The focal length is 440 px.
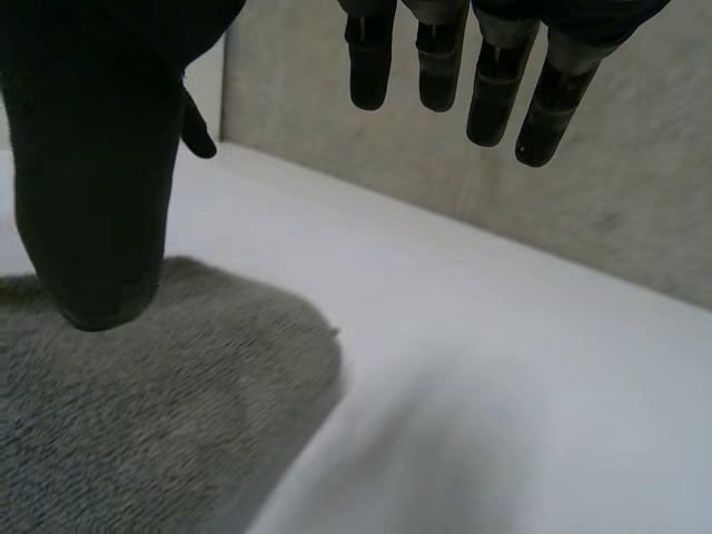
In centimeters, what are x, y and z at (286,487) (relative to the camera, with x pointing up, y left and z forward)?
(-11.3, 3.3, 21.9)

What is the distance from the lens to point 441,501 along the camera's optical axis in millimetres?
228

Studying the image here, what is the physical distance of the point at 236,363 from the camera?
0.949ft

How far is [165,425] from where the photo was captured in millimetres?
236

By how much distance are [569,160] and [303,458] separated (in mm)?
557

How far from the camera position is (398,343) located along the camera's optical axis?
1.156 feet

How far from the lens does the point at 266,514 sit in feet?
0.673

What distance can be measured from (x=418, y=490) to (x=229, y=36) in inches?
36.86

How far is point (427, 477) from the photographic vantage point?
0.240 metres

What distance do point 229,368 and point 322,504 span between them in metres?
0.107

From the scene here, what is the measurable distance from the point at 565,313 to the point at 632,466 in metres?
0.211

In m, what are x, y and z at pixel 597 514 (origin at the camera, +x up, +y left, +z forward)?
(-0.137, -0.134, 0.237)

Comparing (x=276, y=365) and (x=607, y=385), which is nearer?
(x=276, y=365)

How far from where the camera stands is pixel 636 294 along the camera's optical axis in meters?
0.562

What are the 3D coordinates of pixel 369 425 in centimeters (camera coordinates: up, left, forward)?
(-9.9, -1.1, 26.7)

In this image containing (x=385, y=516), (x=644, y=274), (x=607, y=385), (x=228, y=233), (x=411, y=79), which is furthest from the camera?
(x=411, y=79)

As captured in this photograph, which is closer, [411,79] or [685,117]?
[685,117]

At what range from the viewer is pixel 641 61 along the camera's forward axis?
536 millimetres

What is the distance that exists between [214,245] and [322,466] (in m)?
0.285

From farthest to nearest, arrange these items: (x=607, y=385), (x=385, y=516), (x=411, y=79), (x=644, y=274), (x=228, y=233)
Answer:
1. (x=411, y=79)
2. (x=644, y=274)
3. (x=228, y=233)
4. (x=607, y=385)
5. (x=385, y=516)

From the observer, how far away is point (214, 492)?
0.210 m

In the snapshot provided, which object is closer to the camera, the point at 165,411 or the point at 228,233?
the point at 165,411
